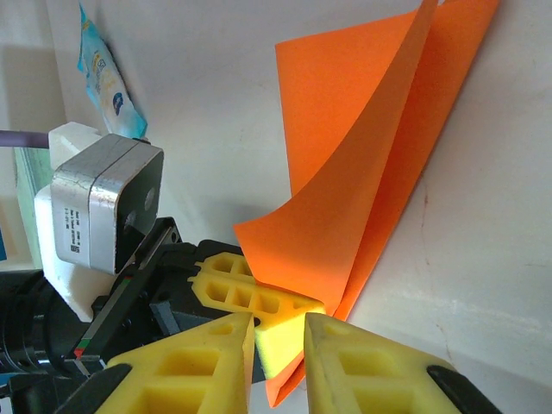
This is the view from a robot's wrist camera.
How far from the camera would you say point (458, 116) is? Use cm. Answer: About 10.8 centimetres
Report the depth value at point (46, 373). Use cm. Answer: About 16.9 centimetres
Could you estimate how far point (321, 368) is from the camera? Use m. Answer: About 0.063 metres
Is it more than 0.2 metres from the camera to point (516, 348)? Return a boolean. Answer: False
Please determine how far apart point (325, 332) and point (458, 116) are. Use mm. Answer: About 81 millimetres
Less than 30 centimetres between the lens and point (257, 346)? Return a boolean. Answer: True
